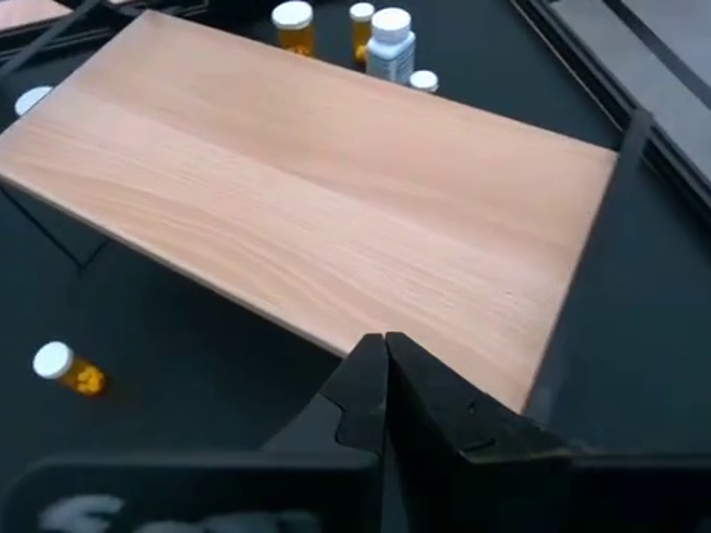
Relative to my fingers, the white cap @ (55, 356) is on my left.
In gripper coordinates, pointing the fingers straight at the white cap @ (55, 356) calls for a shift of 217 millimetres to the left and 128 millimetres down.
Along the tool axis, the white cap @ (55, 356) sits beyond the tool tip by 211 millimetres.
